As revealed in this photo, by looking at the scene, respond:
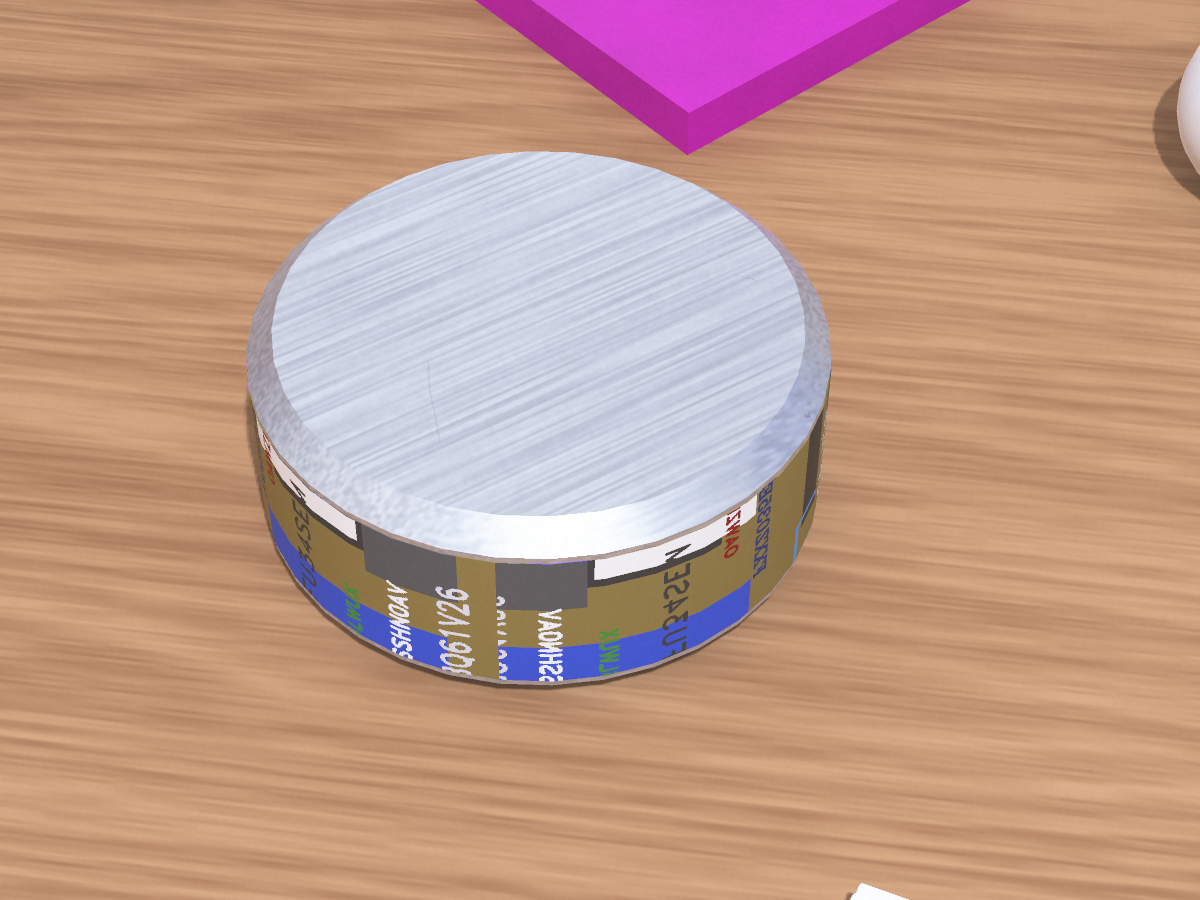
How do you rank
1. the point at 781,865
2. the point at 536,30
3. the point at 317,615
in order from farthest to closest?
1. the point at 536,30
2. the point at 317,615
3. the point at 781,865

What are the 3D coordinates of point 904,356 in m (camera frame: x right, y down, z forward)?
(0.050, -0.015, 0.394)

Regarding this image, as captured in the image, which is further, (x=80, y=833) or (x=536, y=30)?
(x=536, y=30)

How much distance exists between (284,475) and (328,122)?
117 millimetres

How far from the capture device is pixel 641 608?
33.4cm

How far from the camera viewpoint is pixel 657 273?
1.168 ft

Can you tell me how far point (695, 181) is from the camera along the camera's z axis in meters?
0.425

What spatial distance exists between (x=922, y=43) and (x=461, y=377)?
0.503 ft

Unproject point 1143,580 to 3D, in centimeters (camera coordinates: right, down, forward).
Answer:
(8.1, 2.0, 36.1)

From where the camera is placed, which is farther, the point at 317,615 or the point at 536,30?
the point at 536,30

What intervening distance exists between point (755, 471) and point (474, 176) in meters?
0.072

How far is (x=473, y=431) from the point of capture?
1.093ft

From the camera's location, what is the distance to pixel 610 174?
372 mm

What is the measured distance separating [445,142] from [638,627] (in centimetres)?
12.9

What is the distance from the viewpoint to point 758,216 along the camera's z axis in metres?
0.419

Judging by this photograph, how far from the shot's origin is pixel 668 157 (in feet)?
1.410

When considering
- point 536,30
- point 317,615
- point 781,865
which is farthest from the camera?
point 536,30

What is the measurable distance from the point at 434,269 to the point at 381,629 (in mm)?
54

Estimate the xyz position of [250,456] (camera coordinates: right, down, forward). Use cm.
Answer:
(-5.5, 0.1, 37.8)

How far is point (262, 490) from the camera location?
0.360 metres

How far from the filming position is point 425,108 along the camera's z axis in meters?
0.439

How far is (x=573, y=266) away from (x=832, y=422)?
5.4 cm
